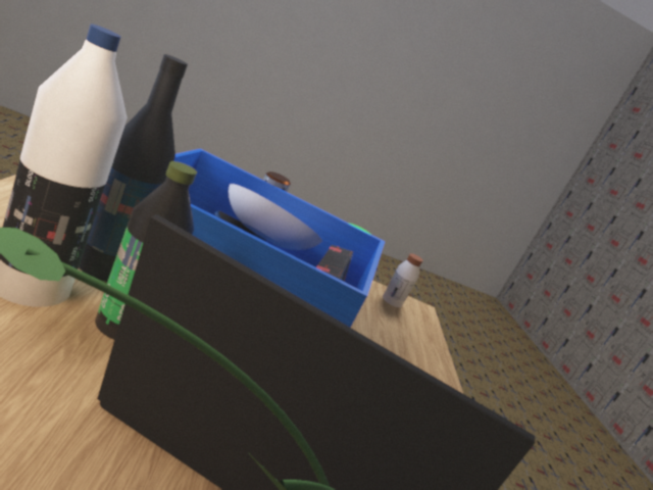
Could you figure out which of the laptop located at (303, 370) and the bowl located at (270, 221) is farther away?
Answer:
The bowl.
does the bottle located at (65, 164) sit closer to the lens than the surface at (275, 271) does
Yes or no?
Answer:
Yes.
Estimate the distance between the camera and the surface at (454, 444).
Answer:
16 inches.
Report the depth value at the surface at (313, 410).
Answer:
17 inches.
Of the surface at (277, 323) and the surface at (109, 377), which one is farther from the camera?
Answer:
The surface at (109, 377).
